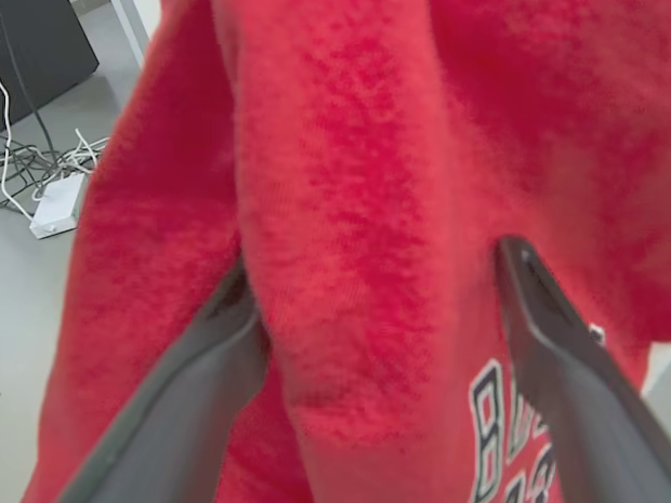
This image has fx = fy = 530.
Input: I need the depth offset of pixel (24, 236) relative to pixel (319, 154), please. No need to be exact. Say it as you would aloud.
Output: One hundred fifteen centimetres.
Input: Compute the depth of pixel (284, 238) in camera coordinates. No need to be exact. Say it as you would aloud.
Output: Eight centimetres.
Input: Depth comparison between pixel (394, 304) and pixel (45, 43): which is farther?
Output: Pixel (45, 43).
Input: Which one's further back, pixel (264, 235) or pixel (4, 182)?
Output: Pixel (4, 182).
